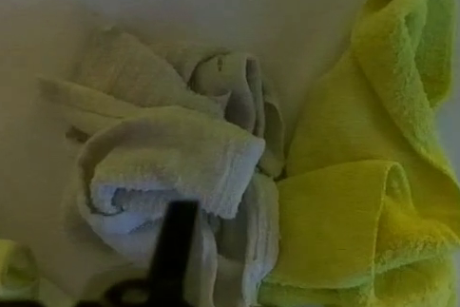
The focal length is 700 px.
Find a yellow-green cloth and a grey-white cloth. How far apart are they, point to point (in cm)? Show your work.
Yellow-green cloth: at (371, 194), depth ~ 38.5 cm
Grey-white cloth: at (167, 106), depth ~ 42.1 cm
Gap in the image plane ~ 12.7 cm
Depth gap = 42.1 - 38.5 = 3.6 cm
Distance = sqrt(gap in the image plane**2 + depth gap**2) = sqrt(12.7**2 + 3.6**2) = 13.2 cm
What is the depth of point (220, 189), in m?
0.397
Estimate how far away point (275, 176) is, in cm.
45.5
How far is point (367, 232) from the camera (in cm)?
37.9
